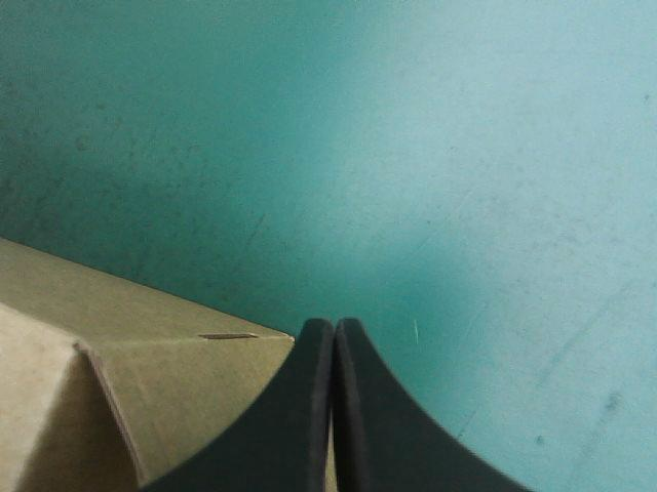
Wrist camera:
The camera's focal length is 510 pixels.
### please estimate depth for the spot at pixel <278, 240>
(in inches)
10.7in

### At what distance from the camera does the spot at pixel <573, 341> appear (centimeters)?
24.3cm

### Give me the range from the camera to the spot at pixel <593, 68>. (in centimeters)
24.7cm

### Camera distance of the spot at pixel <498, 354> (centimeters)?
24.9cm

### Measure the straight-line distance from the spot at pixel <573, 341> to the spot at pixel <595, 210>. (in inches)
2.5in

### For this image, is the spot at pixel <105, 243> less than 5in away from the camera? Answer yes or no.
no

